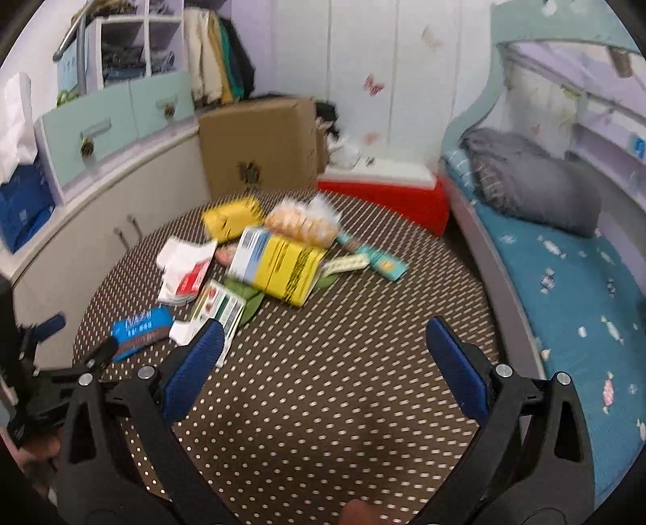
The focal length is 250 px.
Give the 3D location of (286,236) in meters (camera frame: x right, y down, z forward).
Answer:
(-0.052, -0.017, 0.344)

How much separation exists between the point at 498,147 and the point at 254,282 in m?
1.42

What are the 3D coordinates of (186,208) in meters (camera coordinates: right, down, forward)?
(-0.570, -0.169, 0.910)

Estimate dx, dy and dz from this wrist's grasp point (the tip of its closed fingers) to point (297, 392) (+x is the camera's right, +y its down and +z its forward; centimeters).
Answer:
(-2.5, 9.2, 6.7)

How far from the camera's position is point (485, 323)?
0.24 meters

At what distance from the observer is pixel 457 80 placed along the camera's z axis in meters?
1.12

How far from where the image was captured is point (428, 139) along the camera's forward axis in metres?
1.42

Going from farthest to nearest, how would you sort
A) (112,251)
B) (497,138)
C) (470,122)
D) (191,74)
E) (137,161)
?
(470,122)
(497,138)
(191,74)
(137,161)
(112,251)

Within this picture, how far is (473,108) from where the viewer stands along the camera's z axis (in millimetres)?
1192

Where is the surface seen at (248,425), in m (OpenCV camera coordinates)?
(-0.065, 0.153, 0.169)

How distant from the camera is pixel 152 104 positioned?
665 mm

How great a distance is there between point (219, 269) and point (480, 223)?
3.488ft

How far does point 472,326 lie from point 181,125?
1.21 metres

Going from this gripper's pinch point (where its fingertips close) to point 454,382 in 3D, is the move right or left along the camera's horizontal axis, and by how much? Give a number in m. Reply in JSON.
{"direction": "right", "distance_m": 0.049}

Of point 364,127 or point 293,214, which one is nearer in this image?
point 293,214

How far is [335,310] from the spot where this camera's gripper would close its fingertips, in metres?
0.14

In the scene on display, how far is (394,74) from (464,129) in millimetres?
568

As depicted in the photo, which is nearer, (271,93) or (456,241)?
(271,93)

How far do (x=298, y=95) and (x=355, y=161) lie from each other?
568 millimetres

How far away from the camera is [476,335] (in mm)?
227

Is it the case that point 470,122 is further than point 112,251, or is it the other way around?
point 470,122

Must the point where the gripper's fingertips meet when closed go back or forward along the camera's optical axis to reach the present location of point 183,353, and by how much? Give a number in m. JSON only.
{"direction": "back", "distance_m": 0.052}

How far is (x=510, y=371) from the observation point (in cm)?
6.1

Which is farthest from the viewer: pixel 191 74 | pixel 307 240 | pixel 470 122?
pixel 470 122

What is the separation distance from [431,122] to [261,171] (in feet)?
3.71

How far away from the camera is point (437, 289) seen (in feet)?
0.93

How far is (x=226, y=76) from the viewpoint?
0.92m
